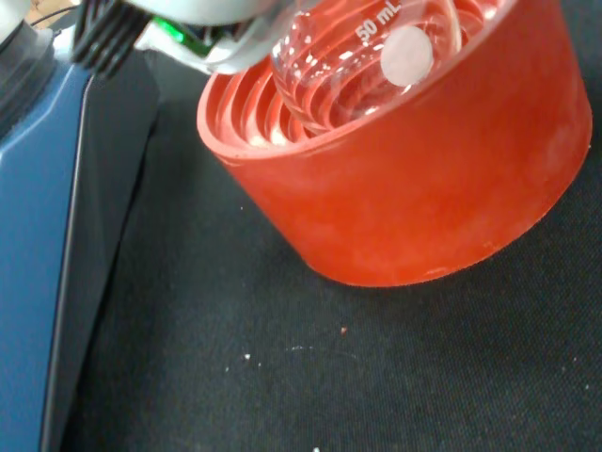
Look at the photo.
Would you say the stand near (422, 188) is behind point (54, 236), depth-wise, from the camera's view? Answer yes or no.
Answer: no
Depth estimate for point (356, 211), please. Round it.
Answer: 13 cm
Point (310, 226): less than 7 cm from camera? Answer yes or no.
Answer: no
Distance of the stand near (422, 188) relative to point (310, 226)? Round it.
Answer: 3 cm
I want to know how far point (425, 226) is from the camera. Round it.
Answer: 13 cm
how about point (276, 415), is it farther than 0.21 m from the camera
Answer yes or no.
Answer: no
